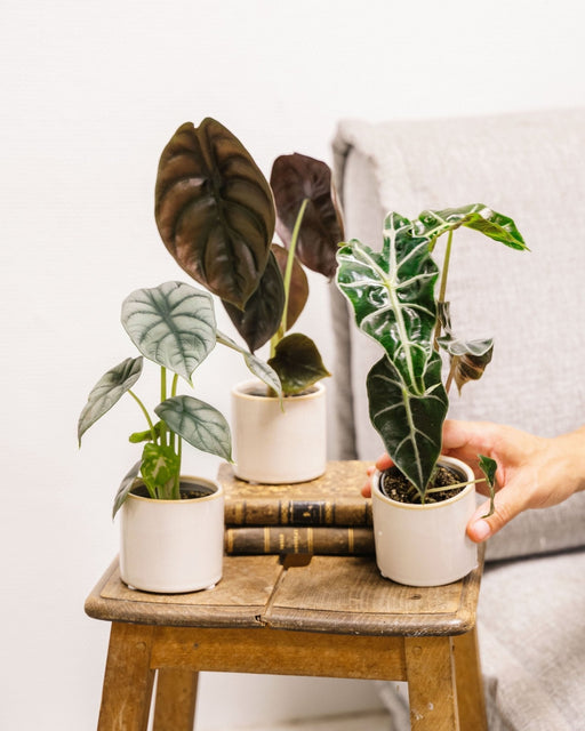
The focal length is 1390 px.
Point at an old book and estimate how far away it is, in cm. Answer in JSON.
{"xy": [299, 499], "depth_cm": 154.0}
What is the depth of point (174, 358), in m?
1.219
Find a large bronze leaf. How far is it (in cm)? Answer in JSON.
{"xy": [215, 209], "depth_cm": 134.7}
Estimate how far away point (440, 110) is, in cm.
205.1
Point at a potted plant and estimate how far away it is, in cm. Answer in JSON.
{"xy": [419, 390], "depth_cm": 131.9}
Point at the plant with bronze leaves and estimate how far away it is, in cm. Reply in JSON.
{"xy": [242, 232], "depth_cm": 134.1}
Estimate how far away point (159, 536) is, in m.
1.372
